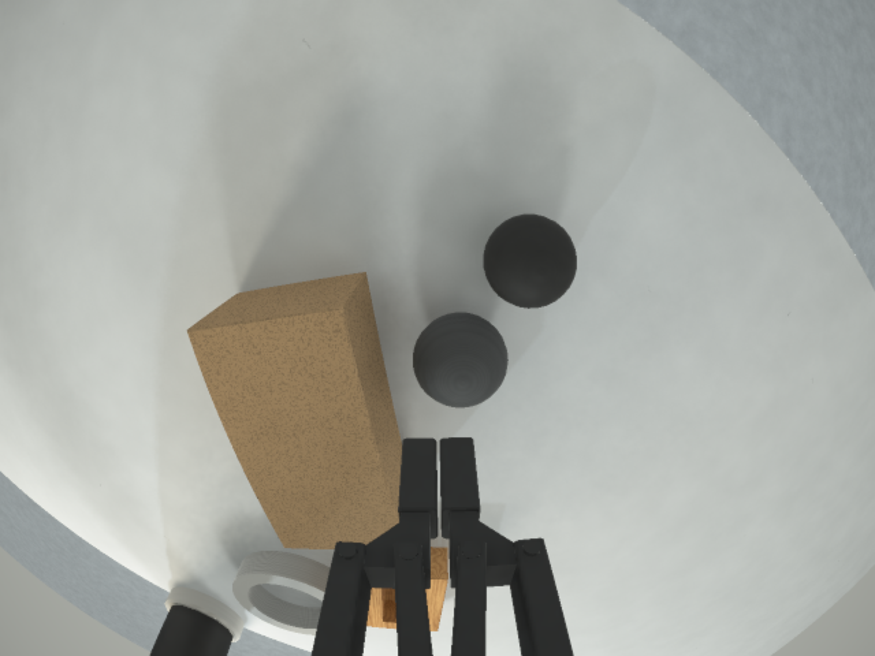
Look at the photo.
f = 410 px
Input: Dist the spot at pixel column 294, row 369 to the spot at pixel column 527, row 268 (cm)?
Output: About 9.7 cm
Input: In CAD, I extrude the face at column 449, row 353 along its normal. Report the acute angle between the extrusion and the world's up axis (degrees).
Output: About 37°
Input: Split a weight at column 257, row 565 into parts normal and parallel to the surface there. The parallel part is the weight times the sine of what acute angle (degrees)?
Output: About 90°
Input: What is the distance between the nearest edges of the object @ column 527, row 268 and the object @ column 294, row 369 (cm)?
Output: About 5.3 cm
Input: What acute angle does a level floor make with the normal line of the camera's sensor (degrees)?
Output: About 68°
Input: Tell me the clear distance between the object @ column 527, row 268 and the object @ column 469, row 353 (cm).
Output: About 1.2 cm
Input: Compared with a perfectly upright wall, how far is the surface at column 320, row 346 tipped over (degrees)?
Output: About 90°
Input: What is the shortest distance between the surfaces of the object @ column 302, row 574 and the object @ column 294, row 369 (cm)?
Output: About 8.1 cm
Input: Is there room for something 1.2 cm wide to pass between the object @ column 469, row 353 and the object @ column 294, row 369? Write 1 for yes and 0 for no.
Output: 1
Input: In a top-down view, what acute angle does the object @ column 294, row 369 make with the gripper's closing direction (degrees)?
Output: About 83°
